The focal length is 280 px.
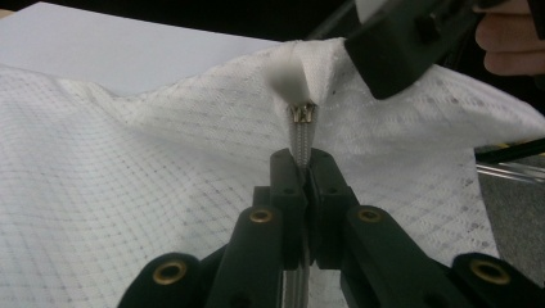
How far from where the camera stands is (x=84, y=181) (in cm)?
18.5

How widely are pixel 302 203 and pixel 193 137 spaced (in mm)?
100

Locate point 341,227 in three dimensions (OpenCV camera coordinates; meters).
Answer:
(0.019, 0.020, 0.074)

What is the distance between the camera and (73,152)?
7.89 inches

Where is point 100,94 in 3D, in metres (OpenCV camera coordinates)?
(-0.145, -0.051, 0.236)

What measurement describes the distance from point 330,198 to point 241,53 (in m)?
0.265

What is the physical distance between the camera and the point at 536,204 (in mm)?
967

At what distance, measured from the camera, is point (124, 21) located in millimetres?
343

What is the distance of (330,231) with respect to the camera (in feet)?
0.251

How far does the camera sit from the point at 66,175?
186mm

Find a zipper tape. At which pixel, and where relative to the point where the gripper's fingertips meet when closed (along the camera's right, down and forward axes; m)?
(300, 137), offset (0.000, -0.013, -0.008)

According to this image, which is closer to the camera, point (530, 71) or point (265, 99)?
point (265, 99)

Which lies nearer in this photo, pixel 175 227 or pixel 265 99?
pixel 265 99

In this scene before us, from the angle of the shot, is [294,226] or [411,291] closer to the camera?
[411,291]

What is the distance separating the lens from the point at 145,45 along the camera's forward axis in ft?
1.005

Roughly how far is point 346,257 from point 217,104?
95mm

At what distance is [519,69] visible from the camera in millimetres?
155
